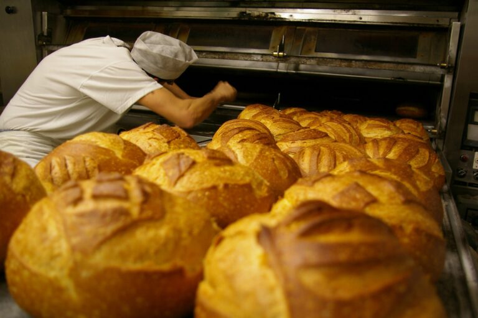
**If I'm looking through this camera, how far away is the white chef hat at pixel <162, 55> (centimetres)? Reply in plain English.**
From where the picture was taken, the white chef hat at pixel <162, 55> is about 206 centimetres away.

